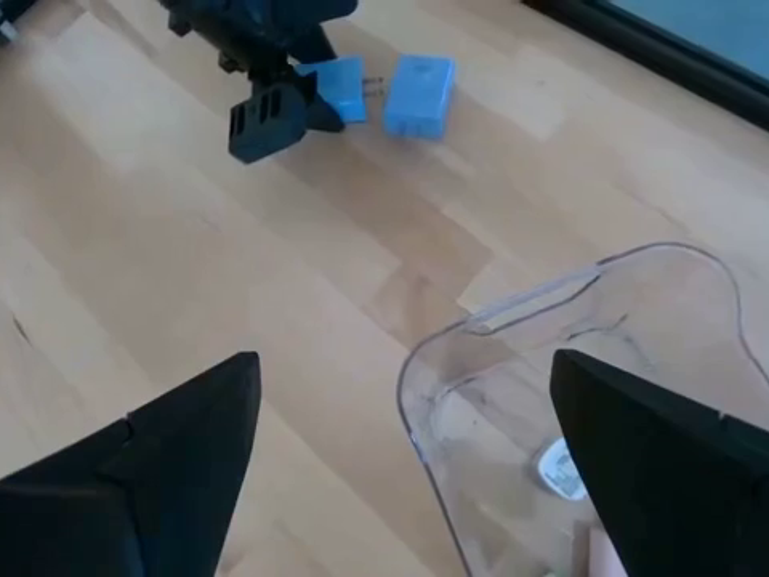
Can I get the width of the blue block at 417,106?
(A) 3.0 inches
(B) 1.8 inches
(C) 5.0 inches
(B) 1.8 inches
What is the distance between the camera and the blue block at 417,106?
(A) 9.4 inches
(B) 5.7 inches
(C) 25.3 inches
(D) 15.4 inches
(D) 15.4 inches
